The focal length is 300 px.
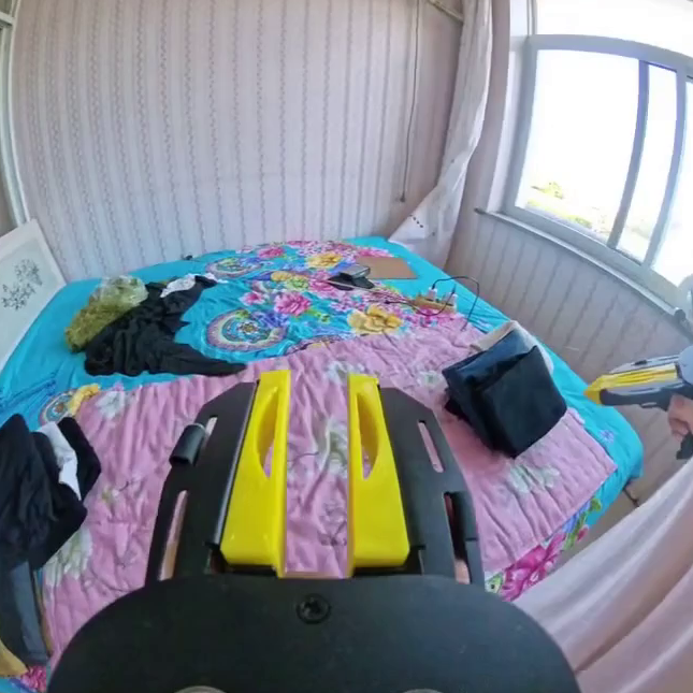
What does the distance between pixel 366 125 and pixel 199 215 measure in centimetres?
139.3

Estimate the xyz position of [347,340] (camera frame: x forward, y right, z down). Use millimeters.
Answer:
(1267, 5, -27)

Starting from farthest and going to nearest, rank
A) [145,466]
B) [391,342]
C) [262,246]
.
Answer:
[262,246] → [391,342] → [145,466]

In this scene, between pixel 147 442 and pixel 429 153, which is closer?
pixel 147 442

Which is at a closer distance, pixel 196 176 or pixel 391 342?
pixel 391 342

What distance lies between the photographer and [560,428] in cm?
92.6

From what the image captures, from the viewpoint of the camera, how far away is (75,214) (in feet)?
4.687

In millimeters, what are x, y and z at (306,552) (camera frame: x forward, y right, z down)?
(579, -85, 464)

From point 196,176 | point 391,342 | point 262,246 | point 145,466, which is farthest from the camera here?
point 262,246

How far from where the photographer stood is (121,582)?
1.380 ft

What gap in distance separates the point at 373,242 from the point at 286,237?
2.261 ft

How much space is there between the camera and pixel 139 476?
66.0 cm

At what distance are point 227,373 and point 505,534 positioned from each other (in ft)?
3.331

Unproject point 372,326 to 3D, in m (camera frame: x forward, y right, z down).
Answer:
(1.372, 0.118, -0.093)

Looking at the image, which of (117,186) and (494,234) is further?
(494,234)

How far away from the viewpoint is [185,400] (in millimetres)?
914

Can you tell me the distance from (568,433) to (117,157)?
9.121 feet

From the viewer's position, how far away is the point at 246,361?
110.4 centimetres

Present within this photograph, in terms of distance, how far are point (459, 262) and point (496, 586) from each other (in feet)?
8.298

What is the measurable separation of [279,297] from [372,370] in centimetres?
70.6

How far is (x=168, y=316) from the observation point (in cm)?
128.3

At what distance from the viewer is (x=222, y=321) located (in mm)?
1324

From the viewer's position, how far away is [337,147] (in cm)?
197.6
